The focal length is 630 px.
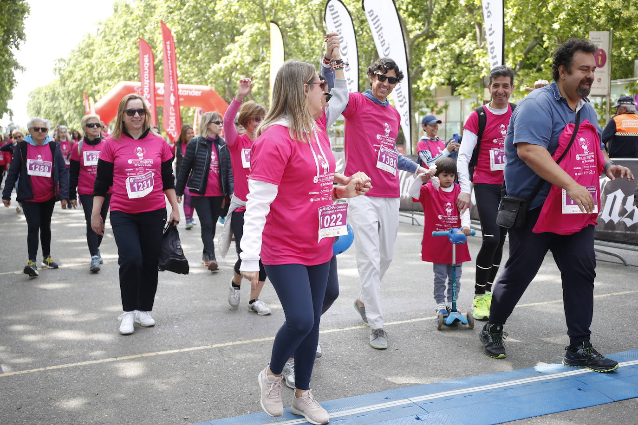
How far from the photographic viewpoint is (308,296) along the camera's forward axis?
3355 mm

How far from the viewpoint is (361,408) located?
12.2 ft

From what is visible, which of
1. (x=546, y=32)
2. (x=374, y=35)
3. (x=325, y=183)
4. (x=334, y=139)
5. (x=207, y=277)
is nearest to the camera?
(x=325, y=183)

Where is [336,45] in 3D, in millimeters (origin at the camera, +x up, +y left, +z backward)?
(1138, -122, -4301)

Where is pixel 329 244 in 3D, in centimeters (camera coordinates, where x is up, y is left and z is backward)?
(-18, -6, -351)

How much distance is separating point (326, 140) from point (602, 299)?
13.1ft

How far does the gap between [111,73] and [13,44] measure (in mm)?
13924

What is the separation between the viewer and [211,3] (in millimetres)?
36469

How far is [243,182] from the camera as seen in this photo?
5859 millimetres

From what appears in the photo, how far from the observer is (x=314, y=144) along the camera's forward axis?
3.43 metres

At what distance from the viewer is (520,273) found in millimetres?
4348

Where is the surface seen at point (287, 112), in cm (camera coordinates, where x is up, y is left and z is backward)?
(54, 17, -341)

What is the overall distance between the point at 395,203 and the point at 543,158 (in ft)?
4.54

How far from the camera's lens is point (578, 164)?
4.08m

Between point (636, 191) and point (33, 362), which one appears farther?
point (636, 191)

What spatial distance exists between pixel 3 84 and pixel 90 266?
3305 cm

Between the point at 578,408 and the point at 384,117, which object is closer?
the point at 578,408

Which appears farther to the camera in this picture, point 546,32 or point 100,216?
point 546,32

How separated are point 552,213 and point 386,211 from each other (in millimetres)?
1323

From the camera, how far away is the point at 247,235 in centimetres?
319

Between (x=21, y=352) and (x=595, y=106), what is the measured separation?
20.1 metres

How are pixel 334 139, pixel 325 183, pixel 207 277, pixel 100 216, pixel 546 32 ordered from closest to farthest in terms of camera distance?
1. pixel 325 183
2. pixel 100 216
3. pixel 207 277
4. pixel 546 32
5. pixel 334 139

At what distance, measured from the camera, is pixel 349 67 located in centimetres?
1341
